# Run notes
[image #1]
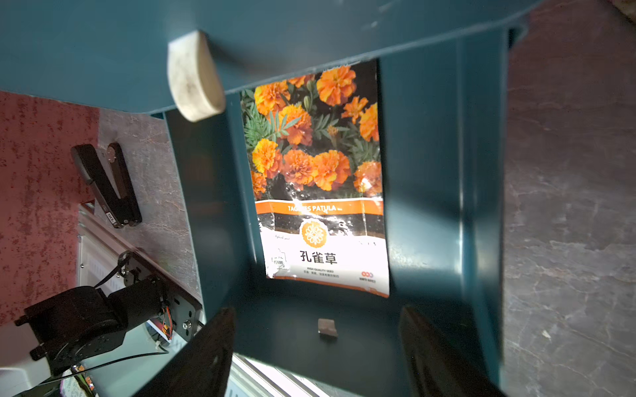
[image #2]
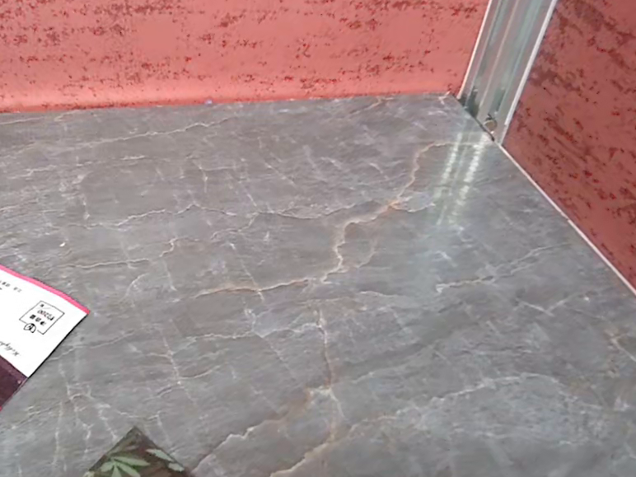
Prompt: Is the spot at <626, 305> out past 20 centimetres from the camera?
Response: yes

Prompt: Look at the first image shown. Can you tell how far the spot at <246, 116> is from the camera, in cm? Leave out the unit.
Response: 18.8

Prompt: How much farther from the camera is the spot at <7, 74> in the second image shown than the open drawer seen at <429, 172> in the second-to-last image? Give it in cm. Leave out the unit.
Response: 25.3

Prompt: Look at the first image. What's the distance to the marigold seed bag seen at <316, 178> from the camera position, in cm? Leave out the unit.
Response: 17.1

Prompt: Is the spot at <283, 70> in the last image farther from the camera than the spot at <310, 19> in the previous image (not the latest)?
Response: yes

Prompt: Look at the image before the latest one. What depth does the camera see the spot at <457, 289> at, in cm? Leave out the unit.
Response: 14.9

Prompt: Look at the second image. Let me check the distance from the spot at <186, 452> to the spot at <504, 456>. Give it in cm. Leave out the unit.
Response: 12.8

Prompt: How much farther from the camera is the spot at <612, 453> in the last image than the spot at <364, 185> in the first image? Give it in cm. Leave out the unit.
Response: 9.5

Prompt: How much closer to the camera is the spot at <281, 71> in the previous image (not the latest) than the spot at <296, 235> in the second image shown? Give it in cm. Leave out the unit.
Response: 23.2

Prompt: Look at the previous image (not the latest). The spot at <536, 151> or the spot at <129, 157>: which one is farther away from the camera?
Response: spot at <129, 157>

